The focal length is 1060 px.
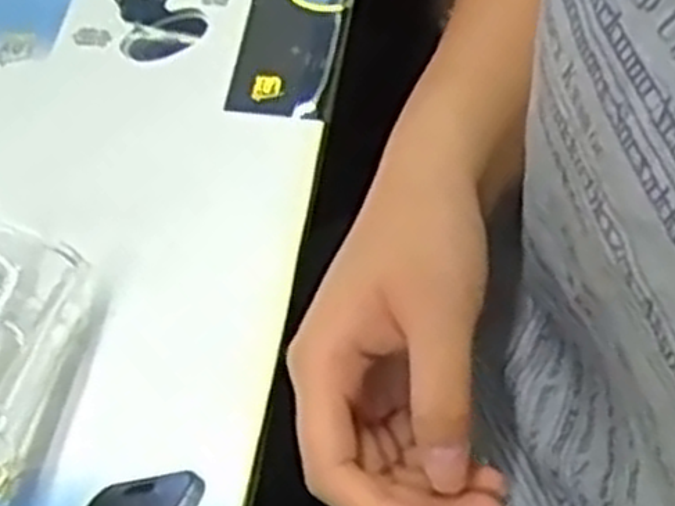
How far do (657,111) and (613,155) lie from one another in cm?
1.9

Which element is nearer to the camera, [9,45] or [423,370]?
[423,370]

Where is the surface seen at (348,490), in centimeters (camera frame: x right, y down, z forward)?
(0.3, 7.3, 32.1)

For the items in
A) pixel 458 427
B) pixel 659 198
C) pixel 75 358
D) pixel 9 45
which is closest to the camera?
pixel 659 198

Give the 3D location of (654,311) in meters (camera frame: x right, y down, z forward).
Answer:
(0.087, 0.016, 0.293)

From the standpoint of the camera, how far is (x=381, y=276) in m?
0.34

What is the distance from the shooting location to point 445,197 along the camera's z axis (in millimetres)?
348

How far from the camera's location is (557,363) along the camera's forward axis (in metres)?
0.42

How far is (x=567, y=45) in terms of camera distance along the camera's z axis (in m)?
0.33

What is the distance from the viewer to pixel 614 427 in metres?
0.36

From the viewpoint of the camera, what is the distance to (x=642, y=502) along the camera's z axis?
0.33 meters

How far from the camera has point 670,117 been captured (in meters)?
0.29

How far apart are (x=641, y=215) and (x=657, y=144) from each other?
1.9 centimetres

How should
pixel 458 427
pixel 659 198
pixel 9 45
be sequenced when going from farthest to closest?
pixel 9 45 > pixel 458 427 > pixel 659 198

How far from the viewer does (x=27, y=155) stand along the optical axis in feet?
1.40

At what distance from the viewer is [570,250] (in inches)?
13.71

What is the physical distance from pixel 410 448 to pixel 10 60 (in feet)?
0.76

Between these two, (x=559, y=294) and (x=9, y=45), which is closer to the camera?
(x=559, y=294)

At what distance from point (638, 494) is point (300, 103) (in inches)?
7.77

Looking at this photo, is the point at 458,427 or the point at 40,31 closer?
the point at 458,427

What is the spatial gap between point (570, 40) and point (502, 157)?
0.07 meters

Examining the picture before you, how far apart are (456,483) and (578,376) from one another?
0.323 feet

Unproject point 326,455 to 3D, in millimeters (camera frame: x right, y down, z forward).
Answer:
(-3, 63, 324)
